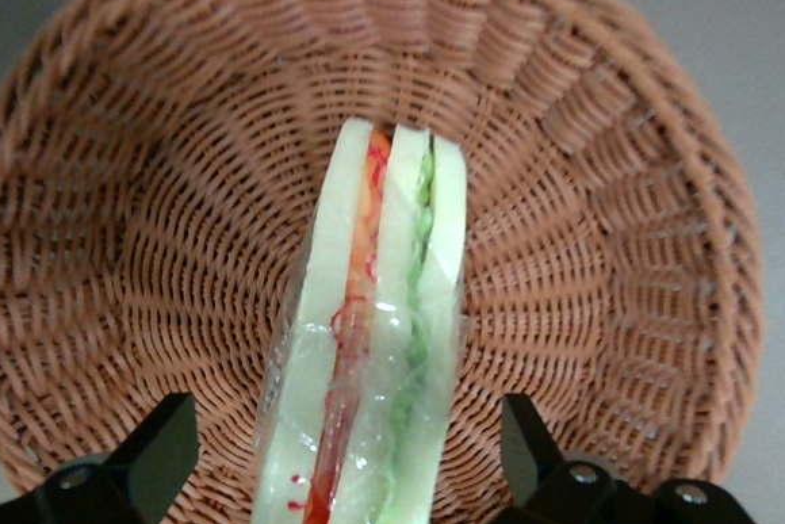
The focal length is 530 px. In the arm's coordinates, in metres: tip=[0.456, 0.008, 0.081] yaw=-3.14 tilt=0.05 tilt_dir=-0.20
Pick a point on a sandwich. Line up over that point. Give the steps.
Sandwich: at (370, 360)
Spot straight below the gripper: (365, 413)
Offset right in the picture ≈ 0.002 m
Offset up in the picture ≈ 0.019 m
Picture right, in the arm's axes = (cos(yaw), sin(yaw)) = (cos(-3.14), sin(-3.14)) = (-1.000, -0.002)
Picture up, in the arm's axes = (-sin(yaw), cos(yaw)) = (0.002, -1.000)
Move = offset right * picture right + offset up * picture up = 0.002 * (-1.000, -0.002) + 0.019 * (0.002, -1.000) = (-0.002, -0.019) m
Goal = tip + move = (0.456, 0.008) + (-0.002, -0.019) = (0.454, -0.011) m
Length of the move = sqrt((-0.002)^2 + (-0.019)^2) = 0.019 m
Lined up already (within 0.02 m)? 0.019 < 0.02, so yes
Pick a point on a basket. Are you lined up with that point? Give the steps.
Basket: at (131, 211)
Spot straight below the gripper: (365, 413)
Offset right in the picture ≈ -0.108 m
Offset up in the picture ≈ 0.057 m
Picture right, in the arm's axes = (cos(yaw), sin(yaw)) = (cos(-3.14), sin(-3.14)) = (-1.000, -0.002)
Picture up, in the arm's axes = (-sin(yaw), cos(yaw)) = (0.002, -1.000)
Move = offset right * picture right + offset up * picture up = -0.108 * (-1.000, -0.002) + 0.057 * (0.002, -1.000) = (0.108, -0.057) m
Goal = tip + move = (0.456, 0.008) + (0.108, -0.057) = (0.564, -0.049) m
Length of the move = sqrt(0.108^2 + (-0.057)^2) = 0.122 m
Lined up (within 0.02 m)? 0.122 >= 0.02, so no
